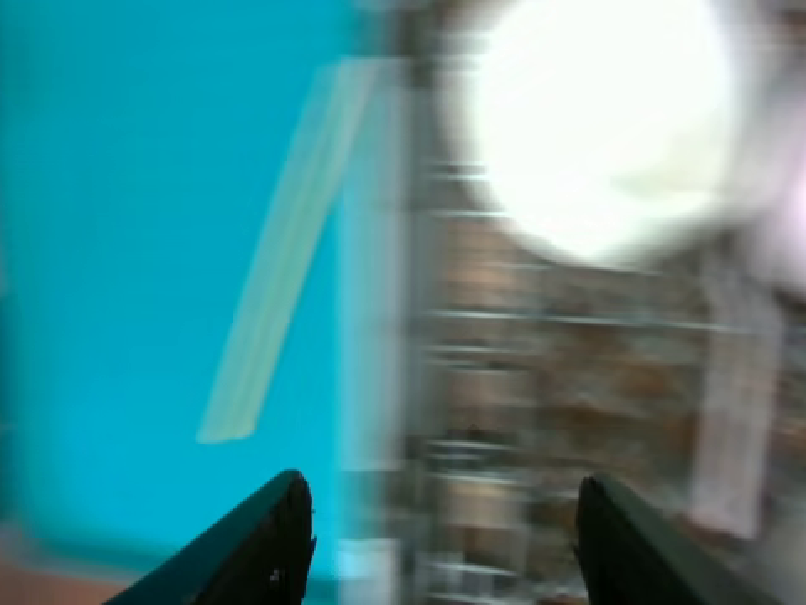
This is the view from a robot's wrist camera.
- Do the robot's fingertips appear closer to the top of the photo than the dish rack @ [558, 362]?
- No
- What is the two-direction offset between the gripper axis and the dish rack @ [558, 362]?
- Right by 0.059 metres / down by 0.078 metres
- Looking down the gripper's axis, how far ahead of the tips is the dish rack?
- 0.176 metres
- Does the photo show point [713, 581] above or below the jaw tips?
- Below
